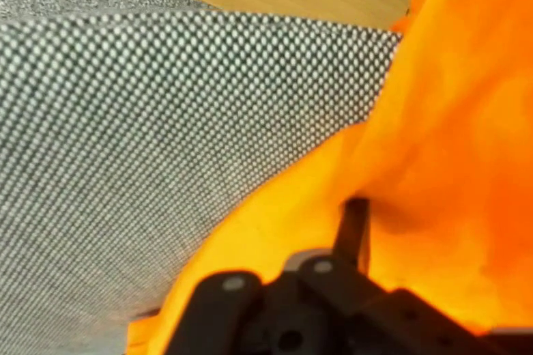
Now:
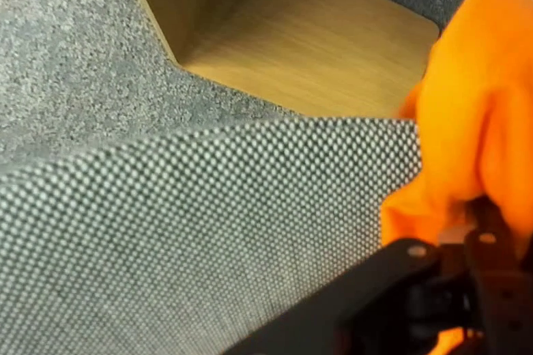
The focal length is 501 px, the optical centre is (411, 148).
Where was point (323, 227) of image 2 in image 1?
[249, 139]
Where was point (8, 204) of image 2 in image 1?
out of view
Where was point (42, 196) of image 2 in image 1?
out of view
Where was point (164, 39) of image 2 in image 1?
out of view
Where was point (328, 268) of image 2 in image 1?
[259, 184]
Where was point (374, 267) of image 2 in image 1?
on the gripper
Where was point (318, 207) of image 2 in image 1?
[241, 114]
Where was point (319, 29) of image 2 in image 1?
out of view
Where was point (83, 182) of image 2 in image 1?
out of view
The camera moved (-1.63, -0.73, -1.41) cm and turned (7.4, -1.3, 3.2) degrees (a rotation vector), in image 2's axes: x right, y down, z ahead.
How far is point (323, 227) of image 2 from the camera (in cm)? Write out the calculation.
Match in image 1: (249, 139)
Lens distortion: small
Corrected for the turn = (249, 139) rotated by (-7.4, 1.3, -3.2) degrees = (262, 213)
Disparity in x = 262 − 323 = -61 px
Pixels from centre = 262 − 411 = -149 px
Depth = (focal length × move right − pixels from centre × move ahead) ÷ disparity = (501 × (-1.63) − (-149) × (-1.41)) ÷ (-61) = (-816.63 − 210.09) ÷ (-61) = -1026.72 ÷ (-61) = 16.8 cm
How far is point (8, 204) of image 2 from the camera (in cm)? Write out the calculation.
Match in image 1: out of view, so can't triangulate
Depth by eye ≈ 12.6 cm
